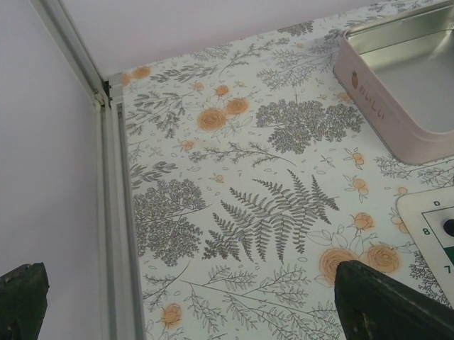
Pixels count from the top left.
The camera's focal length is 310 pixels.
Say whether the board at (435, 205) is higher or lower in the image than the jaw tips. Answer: higher
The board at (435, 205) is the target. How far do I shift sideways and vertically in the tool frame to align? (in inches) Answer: right by 10.0, down by 3.7
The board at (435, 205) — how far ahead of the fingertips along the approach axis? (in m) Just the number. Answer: 0.198
